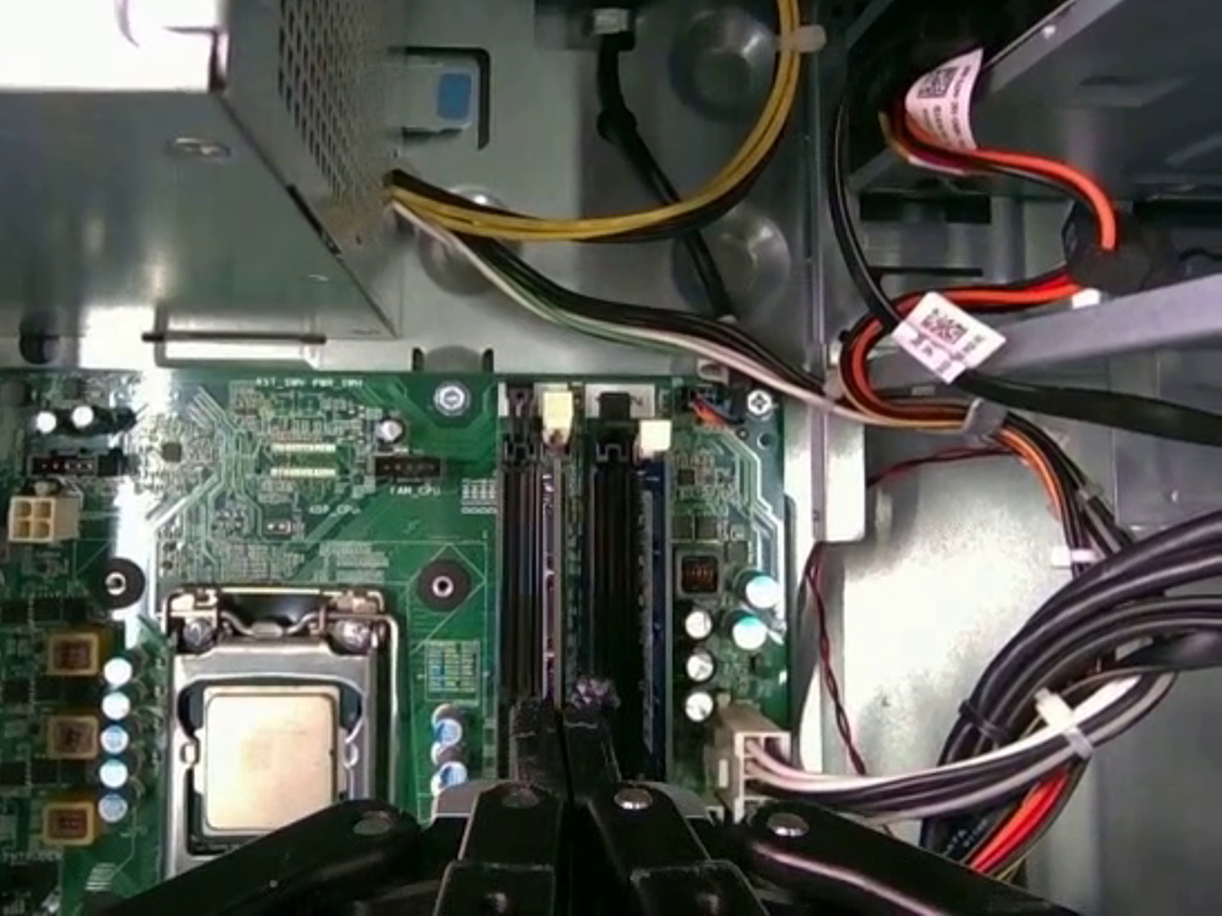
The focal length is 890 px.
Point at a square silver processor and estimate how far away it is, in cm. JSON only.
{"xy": [266, 771], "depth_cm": 19.6}
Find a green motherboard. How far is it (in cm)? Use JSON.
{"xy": [72, 581], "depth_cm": 20.3}
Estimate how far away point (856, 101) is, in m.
0.187
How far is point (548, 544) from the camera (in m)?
0.201
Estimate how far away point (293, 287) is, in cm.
15.2
